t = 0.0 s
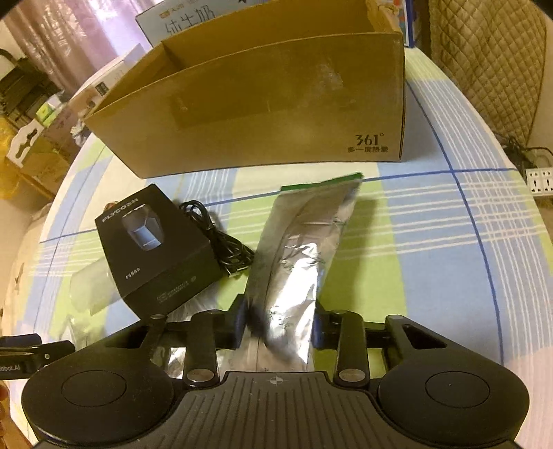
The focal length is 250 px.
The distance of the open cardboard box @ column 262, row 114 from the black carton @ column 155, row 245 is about 5.4 inches.
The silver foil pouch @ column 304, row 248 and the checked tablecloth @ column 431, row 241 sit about 4.7 inches from each other.
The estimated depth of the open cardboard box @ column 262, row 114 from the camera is 7.8 inches.
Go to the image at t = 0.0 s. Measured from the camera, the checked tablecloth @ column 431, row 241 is 6.9 inches away.
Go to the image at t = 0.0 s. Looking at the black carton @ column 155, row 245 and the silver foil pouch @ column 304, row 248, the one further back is the black carton.
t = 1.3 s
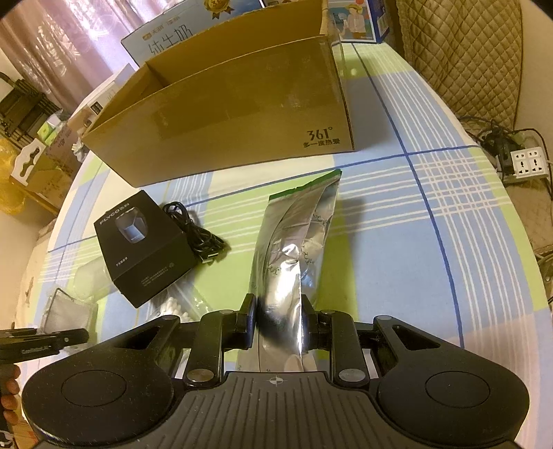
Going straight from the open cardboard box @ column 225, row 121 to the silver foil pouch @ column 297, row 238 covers 6.3 inches.
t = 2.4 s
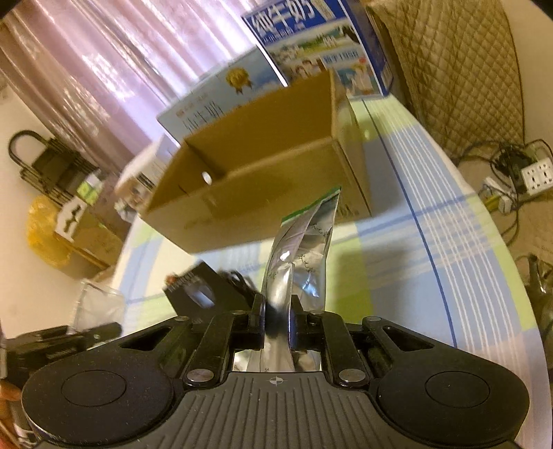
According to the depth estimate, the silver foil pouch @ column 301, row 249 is 5.1 inches from the camera.
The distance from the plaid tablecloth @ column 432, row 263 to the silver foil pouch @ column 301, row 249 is 7.3 inches.
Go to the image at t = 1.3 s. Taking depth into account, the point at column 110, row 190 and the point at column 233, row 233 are 12.5 inches apart.
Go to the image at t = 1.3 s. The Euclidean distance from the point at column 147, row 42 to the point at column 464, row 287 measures 23.5 inches.
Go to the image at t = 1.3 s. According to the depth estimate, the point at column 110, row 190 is 15.8 inches from the camera.
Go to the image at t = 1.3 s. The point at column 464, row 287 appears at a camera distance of 5.9 inches.
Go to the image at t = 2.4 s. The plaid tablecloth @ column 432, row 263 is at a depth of 9.3 inches.
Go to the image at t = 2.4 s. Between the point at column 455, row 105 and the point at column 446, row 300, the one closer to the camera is the point at column 446, row 300.
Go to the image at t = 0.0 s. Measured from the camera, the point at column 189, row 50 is 12.6 inches away.
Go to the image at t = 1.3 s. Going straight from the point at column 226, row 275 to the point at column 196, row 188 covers 5.2 inches.
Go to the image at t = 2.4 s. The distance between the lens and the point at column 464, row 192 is 10.0 inches.
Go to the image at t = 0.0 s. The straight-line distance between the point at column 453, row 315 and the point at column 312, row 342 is 4.6 inches.
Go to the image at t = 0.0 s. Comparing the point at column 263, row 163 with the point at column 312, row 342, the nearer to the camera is the point at column 312, row 342.
